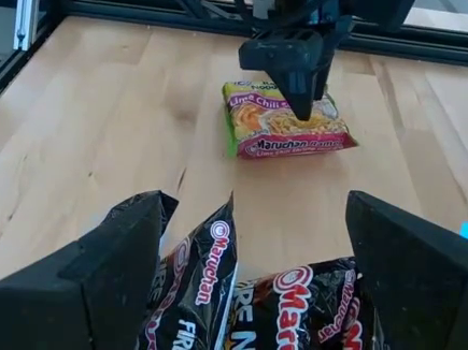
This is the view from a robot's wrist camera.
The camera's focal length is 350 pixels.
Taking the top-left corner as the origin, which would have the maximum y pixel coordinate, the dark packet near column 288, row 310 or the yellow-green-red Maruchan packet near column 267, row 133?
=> the dark packet
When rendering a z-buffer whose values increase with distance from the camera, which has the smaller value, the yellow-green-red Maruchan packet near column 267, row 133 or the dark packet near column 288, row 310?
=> the dark packet
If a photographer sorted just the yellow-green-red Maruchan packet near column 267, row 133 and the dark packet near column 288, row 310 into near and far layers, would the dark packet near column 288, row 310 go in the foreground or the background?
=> the foreground
